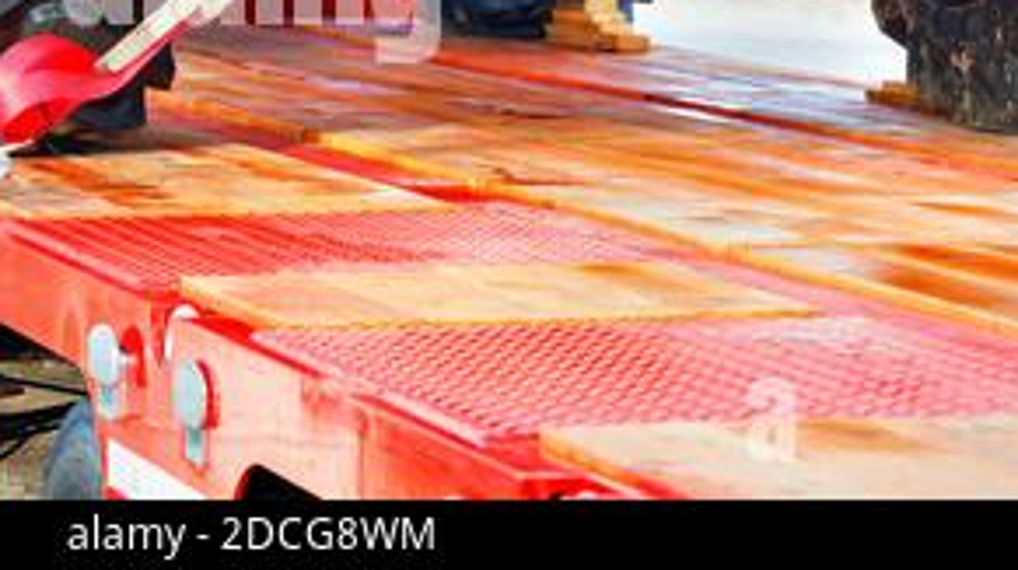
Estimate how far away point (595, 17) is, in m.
7.719
